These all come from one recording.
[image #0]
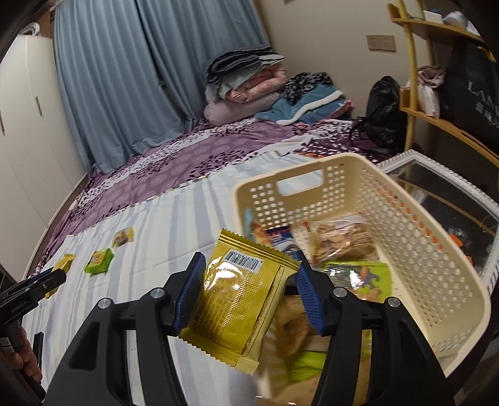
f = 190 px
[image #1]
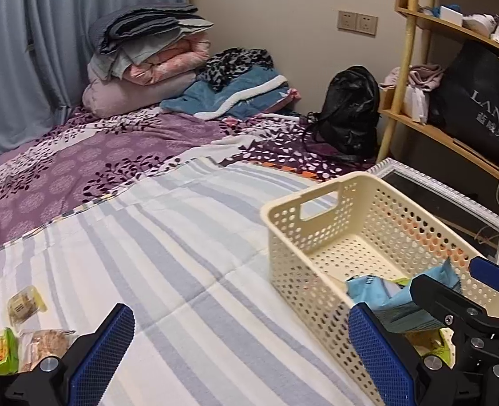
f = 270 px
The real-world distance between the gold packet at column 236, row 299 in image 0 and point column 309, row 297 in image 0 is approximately four centimetres.
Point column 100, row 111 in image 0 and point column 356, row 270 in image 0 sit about one hundred seventy-four centimetres from each other.
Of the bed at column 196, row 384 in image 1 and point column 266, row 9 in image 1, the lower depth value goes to the bed at column 196, row 384 in image 1.
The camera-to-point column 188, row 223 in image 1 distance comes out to forty-four centimetres.
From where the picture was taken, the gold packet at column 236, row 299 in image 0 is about nine centimetres away.
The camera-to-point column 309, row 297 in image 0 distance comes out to eight centimetres.
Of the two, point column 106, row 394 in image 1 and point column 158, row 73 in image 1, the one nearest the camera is point column 106, row 394 in image 1.
